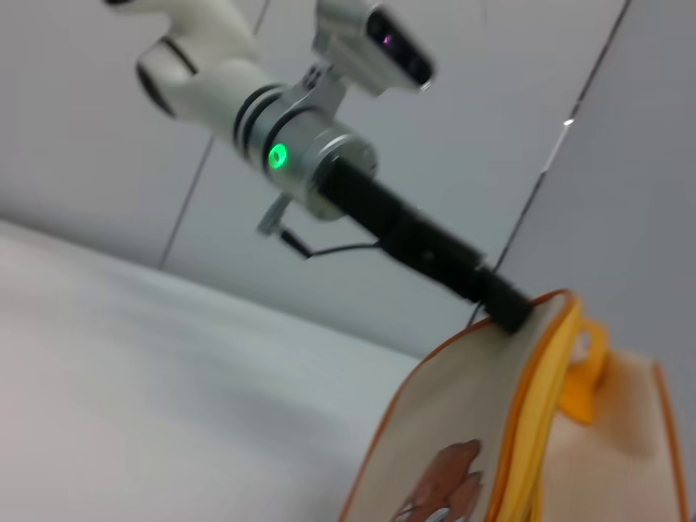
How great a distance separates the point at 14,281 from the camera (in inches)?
22.17

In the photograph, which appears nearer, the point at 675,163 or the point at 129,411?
the point at 129,411

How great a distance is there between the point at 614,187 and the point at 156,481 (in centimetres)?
61.5

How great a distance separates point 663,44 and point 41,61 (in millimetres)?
691

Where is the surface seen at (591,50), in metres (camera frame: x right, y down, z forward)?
(0.304, -0.273, 0.856)

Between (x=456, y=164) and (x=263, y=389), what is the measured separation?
0.422 m

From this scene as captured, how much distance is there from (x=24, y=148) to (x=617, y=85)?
692 millimetres

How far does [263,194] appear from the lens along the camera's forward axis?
78.8cm

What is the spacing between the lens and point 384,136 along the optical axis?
2.674 ft

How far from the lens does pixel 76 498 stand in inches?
13.26

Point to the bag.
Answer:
[457, 436]

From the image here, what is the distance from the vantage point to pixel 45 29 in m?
0.673

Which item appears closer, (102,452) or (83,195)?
(102,452)

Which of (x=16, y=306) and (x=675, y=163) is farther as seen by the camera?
(x=675, y=163)

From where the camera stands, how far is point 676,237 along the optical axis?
68.8cm

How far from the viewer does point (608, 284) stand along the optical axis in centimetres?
74.4

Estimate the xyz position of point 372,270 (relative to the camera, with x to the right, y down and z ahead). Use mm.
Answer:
(22, 10, 865)

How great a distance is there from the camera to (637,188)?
74.9cm
